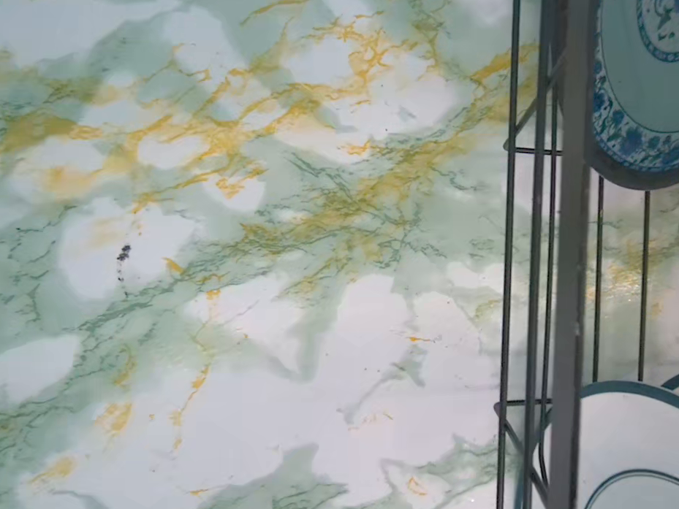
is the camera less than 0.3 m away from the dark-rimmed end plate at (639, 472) Yep
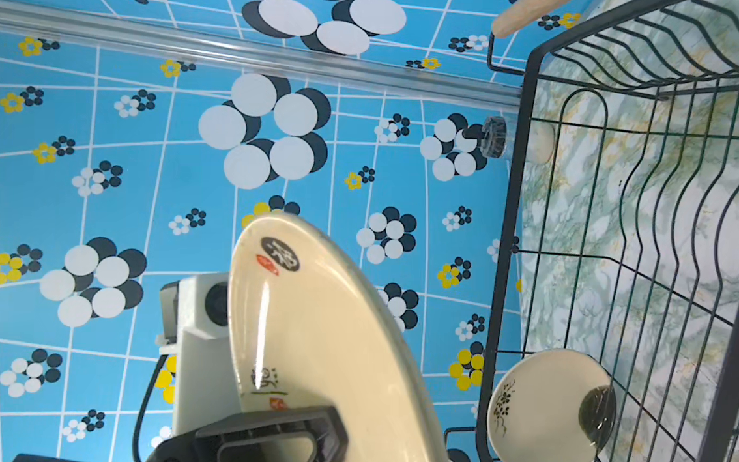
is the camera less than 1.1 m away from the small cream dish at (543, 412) Yep
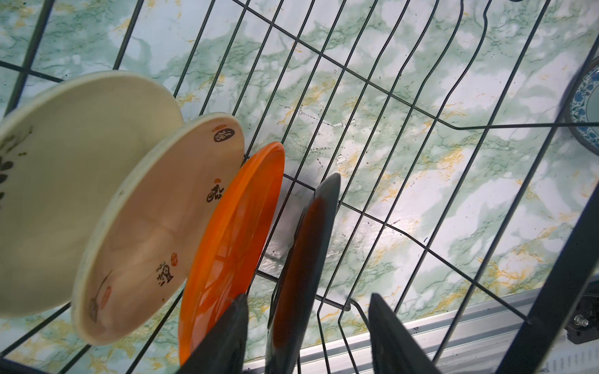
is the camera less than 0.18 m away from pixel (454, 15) Nope
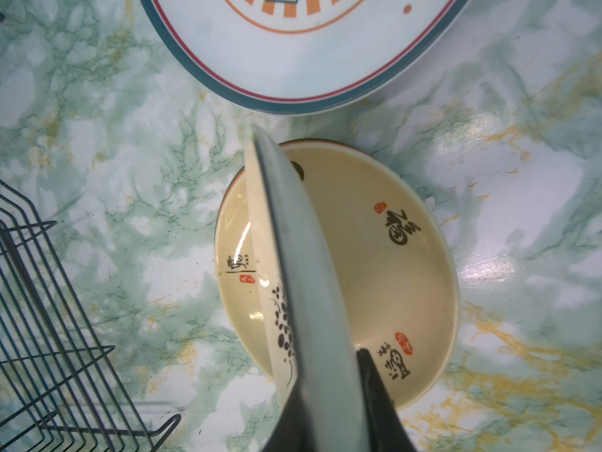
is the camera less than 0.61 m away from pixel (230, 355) Yep
